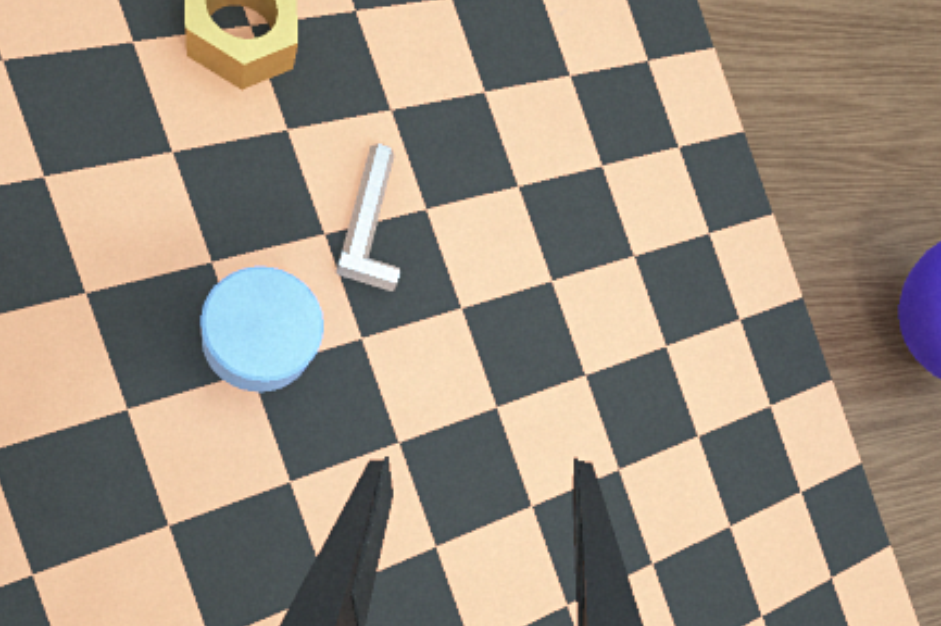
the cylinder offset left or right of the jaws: left 7 cm
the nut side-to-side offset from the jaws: left 8 cm
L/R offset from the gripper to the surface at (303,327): left 6 cm
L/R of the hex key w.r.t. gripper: left
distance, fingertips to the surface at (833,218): 26 cm
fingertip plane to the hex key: 14 cm
